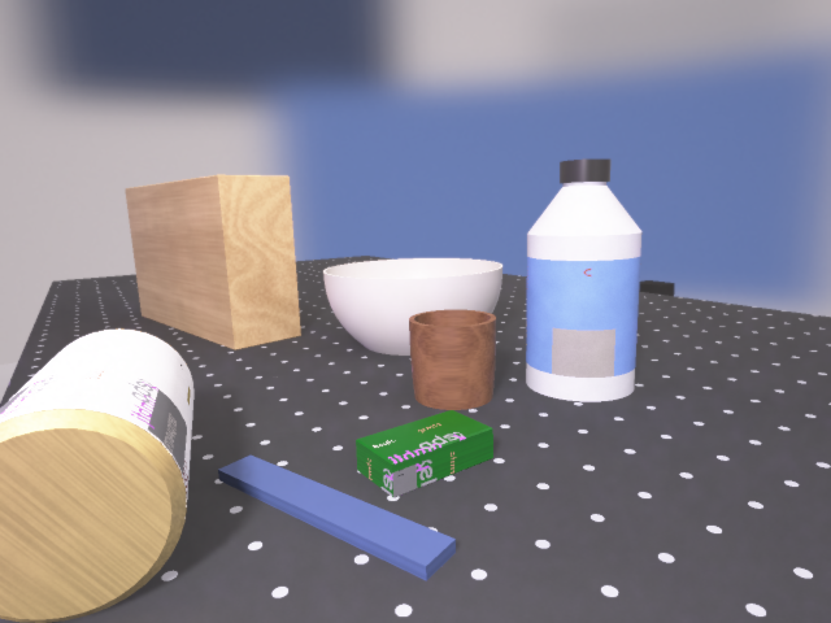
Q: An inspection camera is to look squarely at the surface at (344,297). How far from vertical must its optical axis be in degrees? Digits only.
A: 81
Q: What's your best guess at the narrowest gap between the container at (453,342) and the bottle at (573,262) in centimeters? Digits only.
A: 2.5
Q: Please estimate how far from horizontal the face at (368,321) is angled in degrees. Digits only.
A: 66
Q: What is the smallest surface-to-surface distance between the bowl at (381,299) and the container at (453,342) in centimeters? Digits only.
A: 4.1
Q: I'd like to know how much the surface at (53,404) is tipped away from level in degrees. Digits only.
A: 2
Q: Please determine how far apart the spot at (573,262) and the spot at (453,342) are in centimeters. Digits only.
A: 8.3
